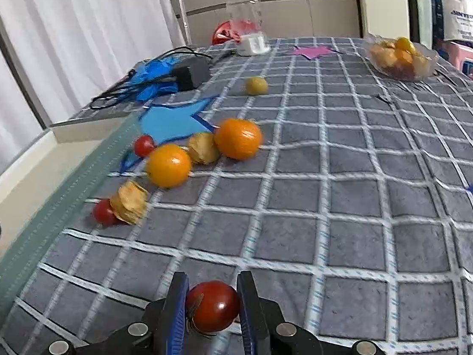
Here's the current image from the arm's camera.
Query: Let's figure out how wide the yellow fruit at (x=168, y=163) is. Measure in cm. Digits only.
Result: 3.5
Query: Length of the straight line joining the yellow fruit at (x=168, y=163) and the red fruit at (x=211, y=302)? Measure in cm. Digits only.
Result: 12.1
